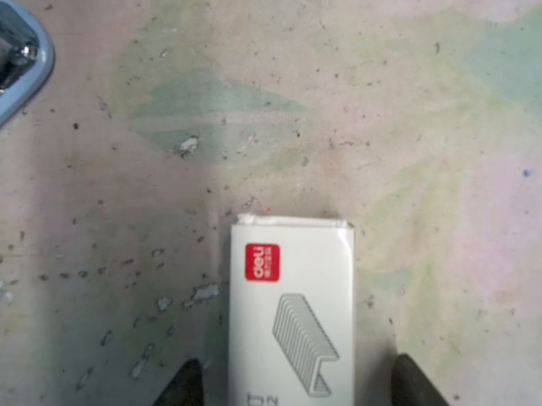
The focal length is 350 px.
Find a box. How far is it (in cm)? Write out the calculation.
Pixel: (292, 291)
Opposite edges: (229, 333), (354, 336)
Size in pixels = √((354 − 229)² + (336 − 333)²) = 125 px
Actual size ≈ 3.1 cm
Depth = focal length × actual size / size in pixels = 350 × 3.1 / 125 = 8.7 cm
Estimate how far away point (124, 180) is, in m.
0.103
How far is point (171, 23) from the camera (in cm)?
10.3
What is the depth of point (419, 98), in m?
0.099
